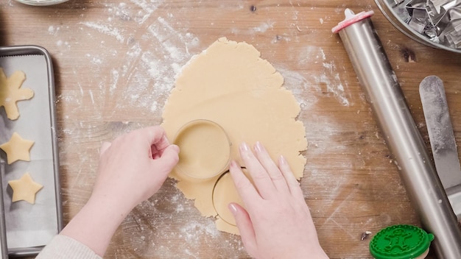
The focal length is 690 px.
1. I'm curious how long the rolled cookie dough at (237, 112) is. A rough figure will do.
approx. 270 millimetres
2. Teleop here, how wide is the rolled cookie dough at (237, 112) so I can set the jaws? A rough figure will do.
approx. 191 millimetres
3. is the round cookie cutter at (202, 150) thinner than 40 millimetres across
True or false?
false
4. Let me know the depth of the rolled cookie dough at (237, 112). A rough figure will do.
approx. 975 millimetres
